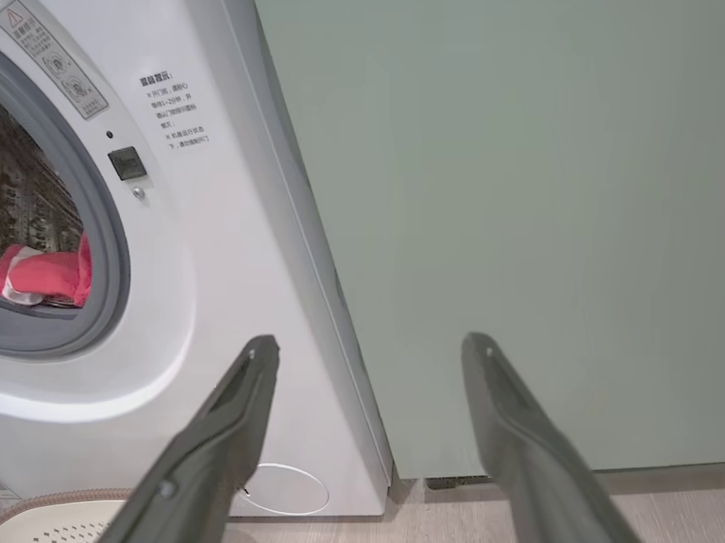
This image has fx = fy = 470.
The depth of the spot at (311,102) is 0.321 m.
The spot at (621,388) sits 0.420 m from the camera.
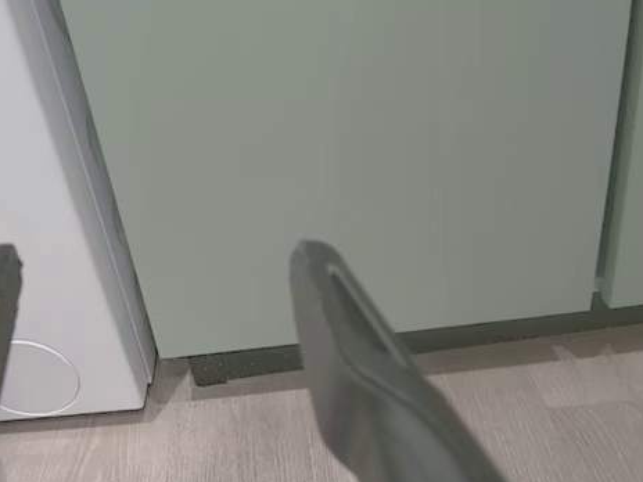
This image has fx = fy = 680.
The depth of the spot at (229,256) is 0.642 m.
The spot at (459,148) sits 0.614 m from the camera.
